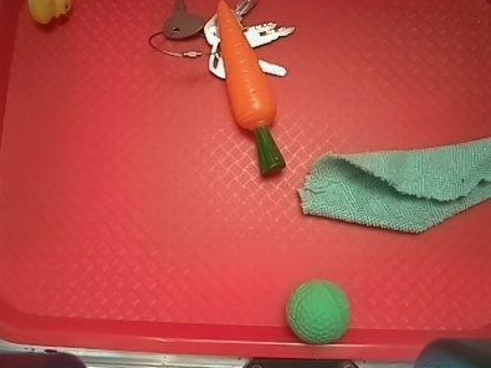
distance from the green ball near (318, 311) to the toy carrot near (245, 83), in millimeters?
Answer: About 160 mm.
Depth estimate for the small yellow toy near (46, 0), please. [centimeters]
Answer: About 29.4 cm.
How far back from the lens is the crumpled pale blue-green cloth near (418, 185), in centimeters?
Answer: About 27.9 cm.
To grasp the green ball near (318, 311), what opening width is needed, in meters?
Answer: About 0.040 m.
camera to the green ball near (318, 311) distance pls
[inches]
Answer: About 10.0 in.
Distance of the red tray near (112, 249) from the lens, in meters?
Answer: About 0.291 m.
